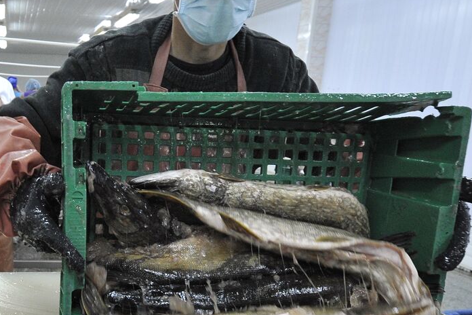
- Where along the depth axis is the black wet glove at pixel [43, 216], counting from the camera? I need it in mm. Return JSON.
- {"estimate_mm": 802}
- What depth would a depth sensor at the camera report for the blue surgical face mask at pixel [213, 11]? I need it in mm. Return JSON.
- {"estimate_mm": 1115}
